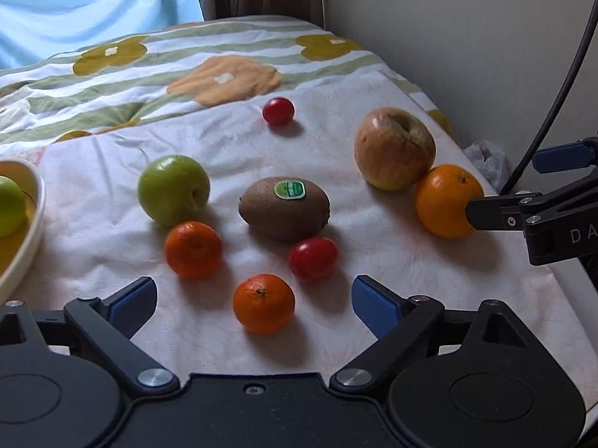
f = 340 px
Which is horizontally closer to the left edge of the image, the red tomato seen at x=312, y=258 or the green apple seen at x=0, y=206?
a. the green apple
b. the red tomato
a
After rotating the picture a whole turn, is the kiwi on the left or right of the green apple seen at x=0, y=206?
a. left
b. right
b
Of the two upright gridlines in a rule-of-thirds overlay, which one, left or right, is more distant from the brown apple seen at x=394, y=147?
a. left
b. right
a
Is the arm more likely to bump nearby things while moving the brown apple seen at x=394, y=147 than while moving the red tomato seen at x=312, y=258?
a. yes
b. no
a
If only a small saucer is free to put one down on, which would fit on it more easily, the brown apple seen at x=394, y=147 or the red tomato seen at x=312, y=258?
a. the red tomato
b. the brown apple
a
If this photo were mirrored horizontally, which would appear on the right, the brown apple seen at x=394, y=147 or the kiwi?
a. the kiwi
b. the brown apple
a
